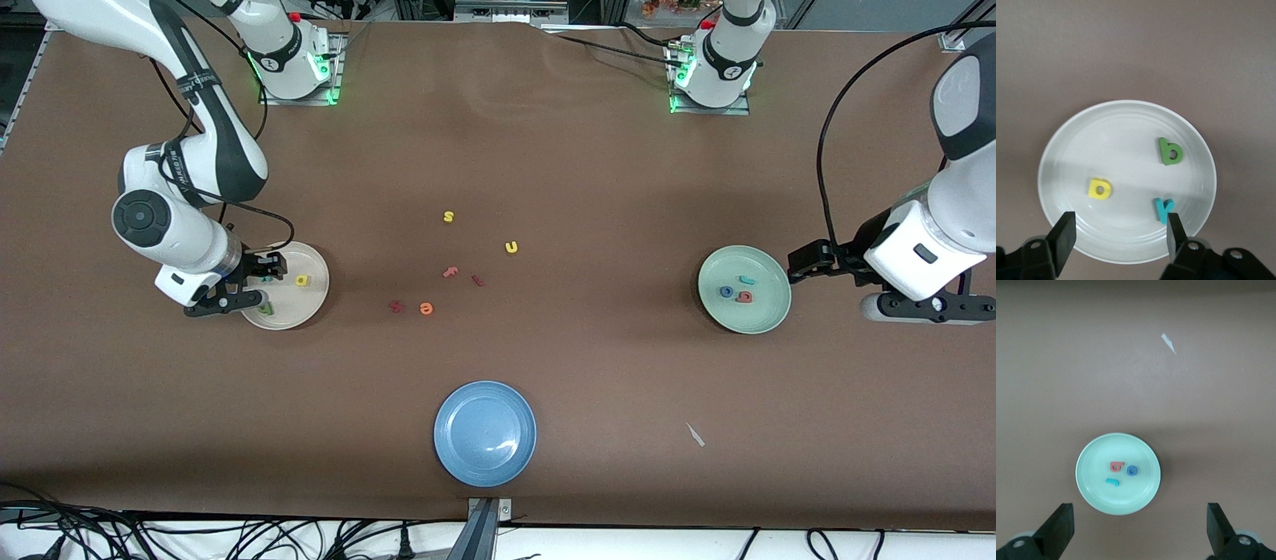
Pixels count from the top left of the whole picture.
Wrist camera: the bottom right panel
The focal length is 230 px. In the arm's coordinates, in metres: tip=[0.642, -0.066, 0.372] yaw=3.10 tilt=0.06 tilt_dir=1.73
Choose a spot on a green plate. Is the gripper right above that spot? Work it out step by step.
Green plate: at (1136, 493)
Where the gripper would land: (1149, 424)
Gap right in the image ≈ -0.035 m
Gap up in the image ≈ -0.168 m
Image right, in the arm's axes = (cos(yaw), sin(yaw)) = (cos(3.10), sin(3.10)) = (-0.999, 0.042)
Image up, in the arm's axes = (-sin(yaw), cos(yaw)) = (-0.042, -0.999)
Move = gap right * image right + gap up * image up = -0.035 * (-0.999, 0.042) + (-0.168) * (-0.042, -0.999) = (0.042, 0.166) m
New position = tip + move = (0.642, -0.066) + (0.042, 0.166) = (0.684, 0.100) m
Length of the move = sqrt(0.042^2 + 0.166^2) = 0.171 m
Lined up (within 0.02 m)? 0.171 >= 0.02, so no
